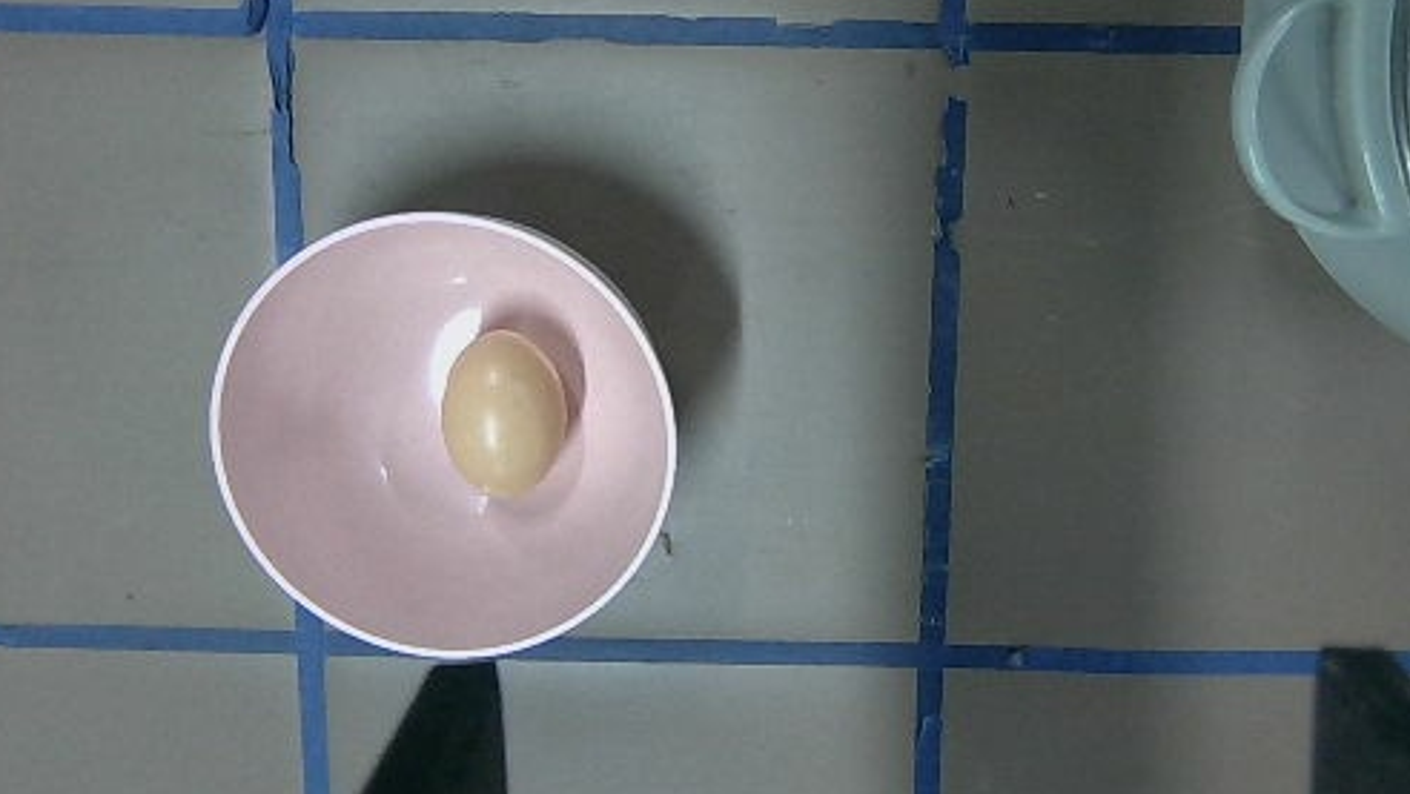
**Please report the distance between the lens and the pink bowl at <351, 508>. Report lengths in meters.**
~0.468 m

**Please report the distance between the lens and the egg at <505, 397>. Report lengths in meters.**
~0.455 m

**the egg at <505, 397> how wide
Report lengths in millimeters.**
~42 mm

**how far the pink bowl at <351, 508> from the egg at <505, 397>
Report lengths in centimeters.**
~7.2 cm

